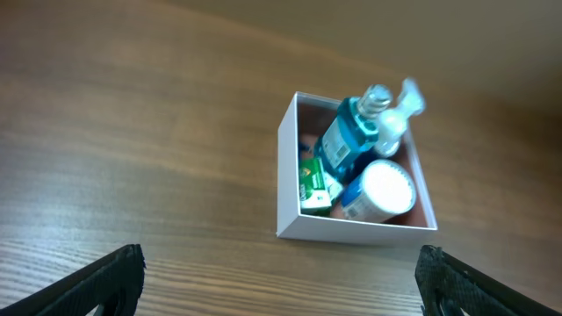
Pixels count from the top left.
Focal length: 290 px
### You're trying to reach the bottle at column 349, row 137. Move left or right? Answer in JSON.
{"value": "right"}

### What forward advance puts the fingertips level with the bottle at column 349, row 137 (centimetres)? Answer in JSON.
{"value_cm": 28.3}

